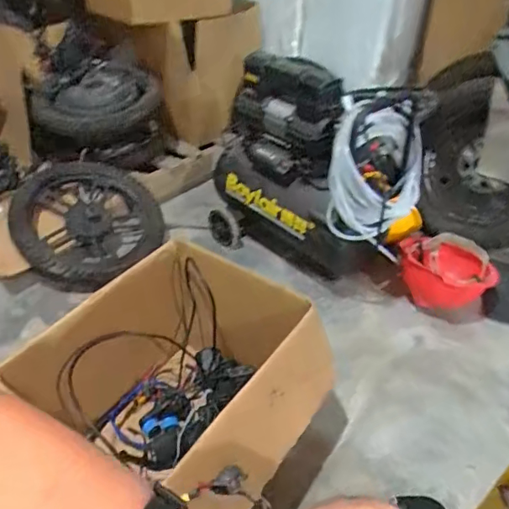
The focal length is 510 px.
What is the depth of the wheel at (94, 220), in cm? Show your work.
Edge pixels: (8, 227), (166, 227)
Physical span ≈ 42.4 cm
Span in the image = 166 - 8 = 158 px
Depth = focal length * physical span / span in the image = 510 * 42.4 / 158 = 136.9 cm
